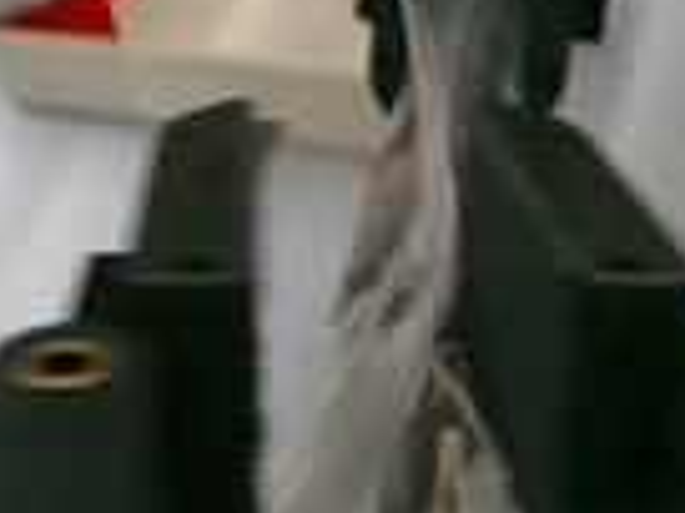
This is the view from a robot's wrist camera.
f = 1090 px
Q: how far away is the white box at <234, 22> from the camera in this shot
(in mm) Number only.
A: 499
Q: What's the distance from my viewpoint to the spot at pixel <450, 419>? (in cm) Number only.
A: 11.7
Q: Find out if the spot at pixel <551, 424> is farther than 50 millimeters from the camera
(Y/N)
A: Y.
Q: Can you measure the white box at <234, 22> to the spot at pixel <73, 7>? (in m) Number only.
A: 0.083
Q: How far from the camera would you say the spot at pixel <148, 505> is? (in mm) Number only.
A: 68
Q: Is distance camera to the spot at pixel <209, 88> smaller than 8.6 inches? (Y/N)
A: N.
